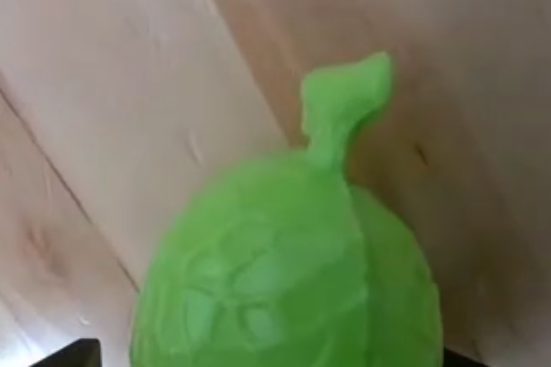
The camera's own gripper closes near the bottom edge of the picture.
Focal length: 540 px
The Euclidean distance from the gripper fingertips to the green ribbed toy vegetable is 4 cm.
